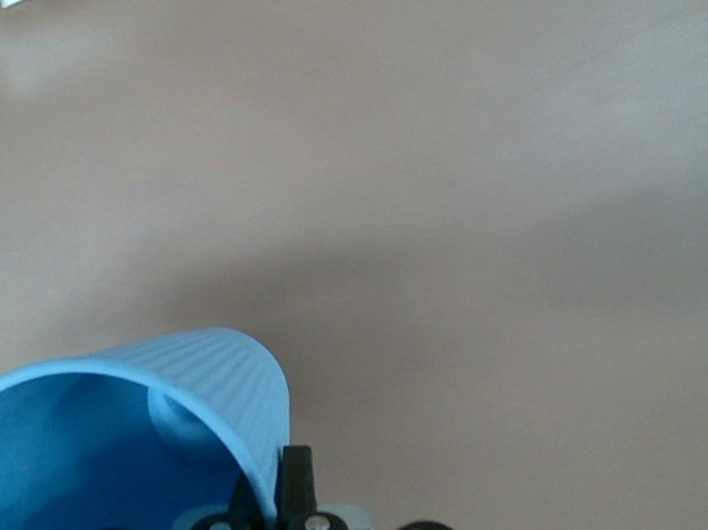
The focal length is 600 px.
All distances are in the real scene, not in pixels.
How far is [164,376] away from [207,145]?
35.3cm

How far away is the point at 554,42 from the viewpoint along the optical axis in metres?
0.403

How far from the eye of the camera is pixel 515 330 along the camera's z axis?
43.2 cm

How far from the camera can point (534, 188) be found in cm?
41.8

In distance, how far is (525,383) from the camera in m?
0.436

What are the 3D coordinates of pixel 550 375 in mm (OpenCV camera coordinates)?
(137, 78, 432)

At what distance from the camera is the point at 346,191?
1.449ft

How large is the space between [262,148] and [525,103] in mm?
189

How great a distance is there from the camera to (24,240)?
1.627 ft

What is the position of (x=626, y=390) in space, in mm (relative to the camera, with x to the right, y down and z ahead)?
(186, 87, 423)

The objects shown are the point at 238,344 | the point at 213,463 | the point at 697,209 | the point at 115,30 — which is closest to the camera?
the point at 213,463

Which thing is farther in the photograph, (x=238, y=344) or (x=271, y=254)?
(x=271, y=254)

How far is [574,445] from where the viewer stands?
435 mm

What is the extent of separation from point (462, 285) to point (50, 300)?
342 millimetres

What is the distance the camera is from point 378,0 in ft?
1.378

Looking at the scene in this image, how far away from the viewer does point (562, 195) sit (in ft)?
1.360

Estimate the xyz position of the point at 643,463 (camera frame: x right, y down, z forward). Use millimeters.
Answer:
(200, 138, 427)

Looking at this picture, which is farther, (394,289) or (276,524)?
(394,289)

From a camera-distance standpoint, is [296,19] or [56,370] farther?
[296,19]

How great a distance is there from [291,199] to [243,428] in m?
0.325

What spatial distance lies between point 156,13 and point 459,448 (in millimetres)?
402

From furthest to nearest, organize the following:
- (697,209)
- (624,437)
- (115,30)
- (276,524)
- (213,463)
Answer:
1. (115,30)
2. (624,437)
3. (697,209)
4. (213,463)
5. (276,524)

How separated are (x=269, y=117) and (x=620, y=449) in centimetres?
34.5
